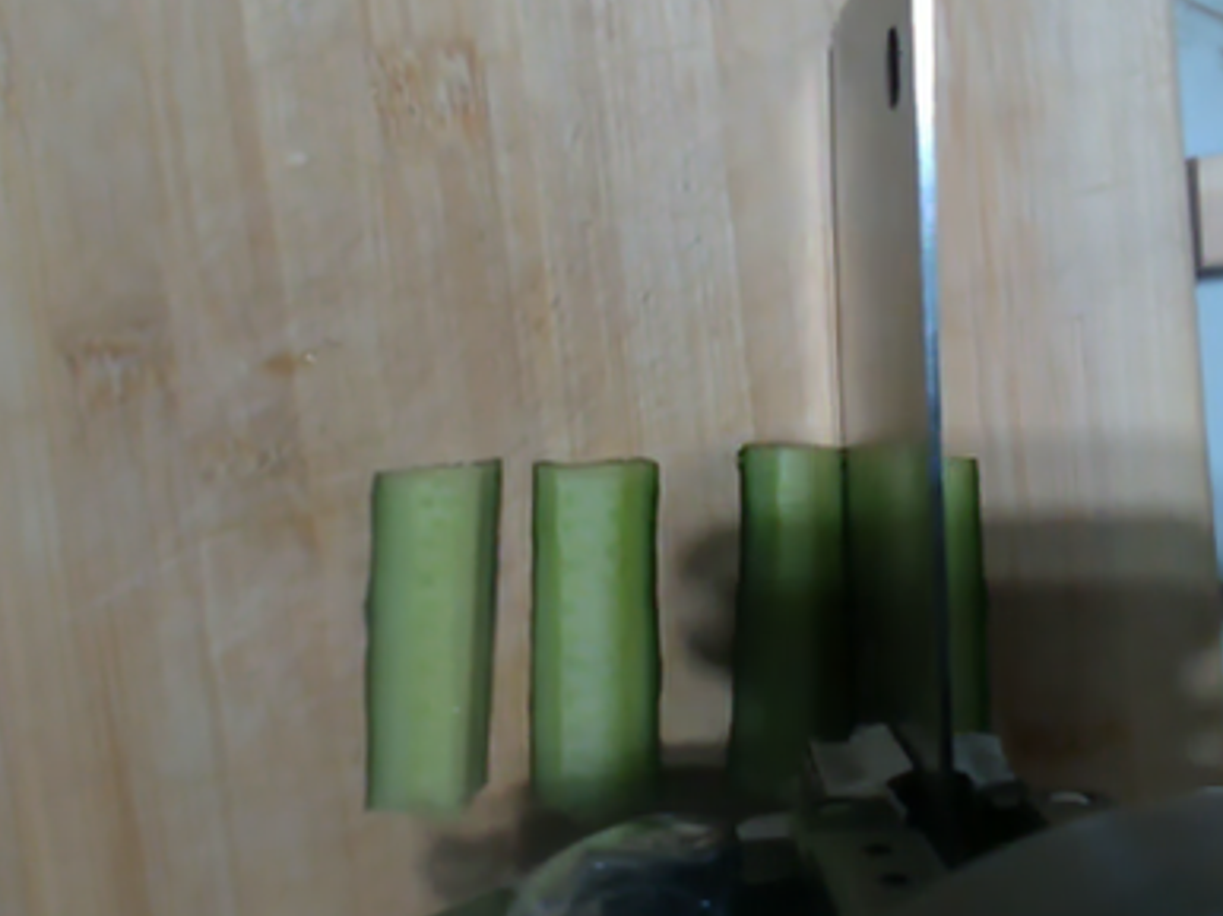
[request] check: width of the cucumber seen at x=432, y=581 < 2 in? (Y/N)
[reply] Y
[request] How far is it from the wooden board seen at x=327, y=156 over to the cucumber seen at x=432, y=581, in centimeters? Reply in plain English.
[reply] The estimated distance from the cucumber seen at x=432, y=581 to the wooden board seen at x=327, y=156 is 7.6 cm.
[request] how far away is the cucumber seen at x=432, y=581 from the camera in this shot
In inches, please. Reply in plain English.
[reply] In this image, the depth of the cucumber seen at x=432, y=581 is roughly 9.6 in.
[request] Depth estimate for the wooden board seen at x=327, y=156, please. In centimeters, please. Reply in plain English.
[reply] Looking through the camera, the wooden board seen at x=327, y=156 is about 24.9 cm away.
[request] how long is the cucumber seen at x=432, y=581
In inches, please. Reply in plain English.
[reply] The longest visible dimension of the cucumber seen at x=432, y=581 is 2.4 in.
